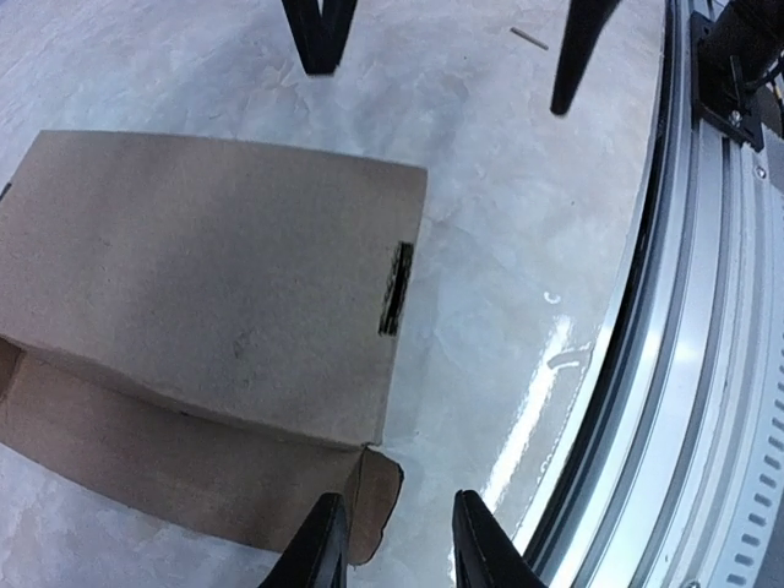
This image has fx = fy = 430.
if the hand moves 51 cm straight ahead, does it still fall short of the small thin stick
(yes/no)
No.

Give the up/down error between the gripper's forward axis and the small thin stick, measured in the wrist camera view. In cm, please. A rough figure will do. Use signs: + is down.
-14

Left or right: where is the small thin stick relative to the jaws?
right

